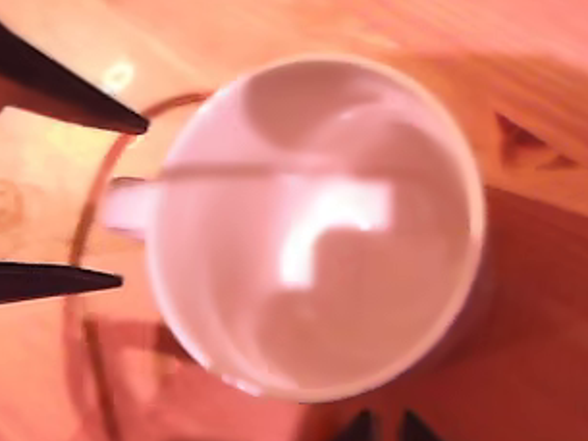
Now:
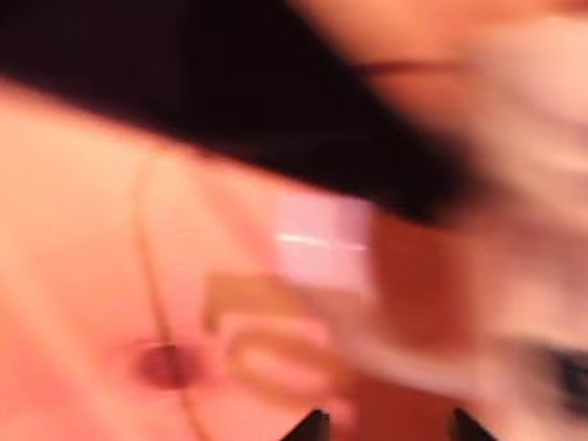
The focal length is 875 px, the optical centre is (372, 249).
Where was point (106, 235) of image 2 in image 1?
out of view
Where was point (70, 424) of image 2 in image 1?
out of view
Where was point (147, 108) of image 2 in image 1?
moved
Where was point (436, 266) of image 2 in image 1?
hidden
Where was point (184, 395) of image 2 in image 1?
out of view
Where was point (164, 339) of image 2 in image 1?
out of view
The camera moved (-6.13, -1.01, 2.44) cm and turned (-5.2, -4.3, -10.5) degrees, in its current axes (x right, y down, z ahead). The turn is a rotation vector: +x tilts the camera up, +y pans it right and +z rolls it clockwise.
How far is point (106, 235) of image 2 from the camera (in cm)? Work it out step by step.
Same point in image 1: out of view, so can't triangulate
Depth by eye ≈ 31.0 cm
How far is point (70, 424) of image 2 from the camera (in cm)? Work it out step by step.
Same point in image 1: out of view, so can't triangulate
Depth by eye ≈ 30.4 cm
